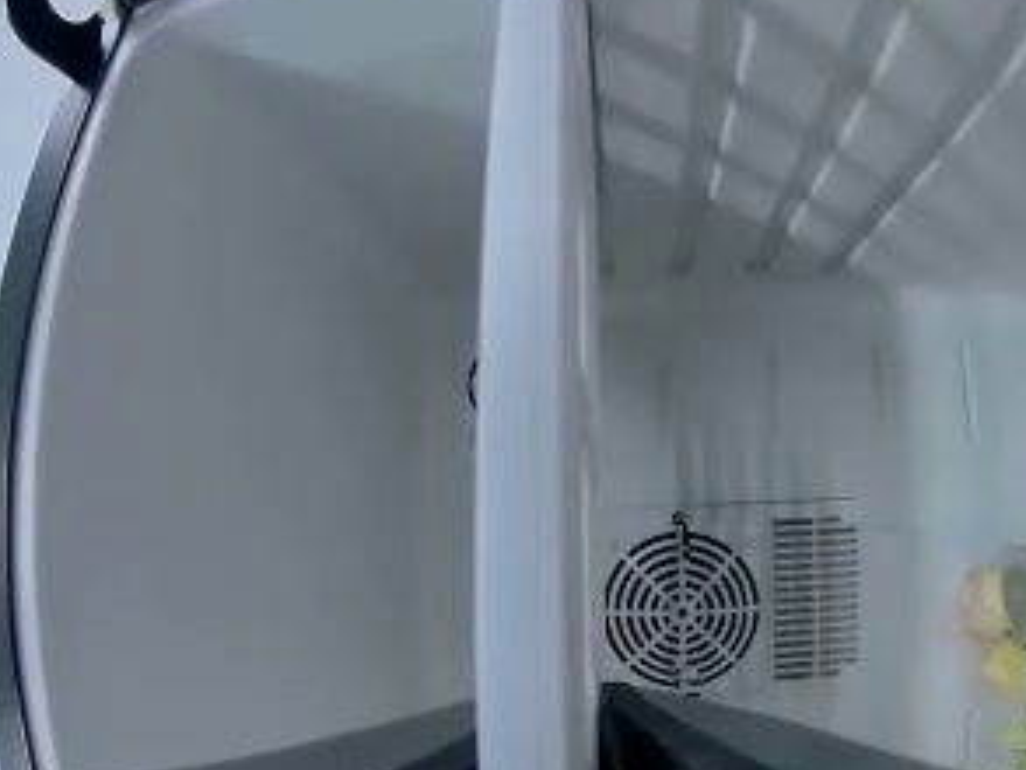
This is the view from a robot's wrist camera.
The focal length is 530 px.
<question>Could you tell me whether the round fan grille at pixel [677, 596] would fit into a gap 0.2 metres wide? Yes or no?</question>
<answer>Yes</answer>
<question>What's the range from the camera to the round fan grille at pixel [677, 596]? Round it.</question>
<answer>0.27 metres</answer>
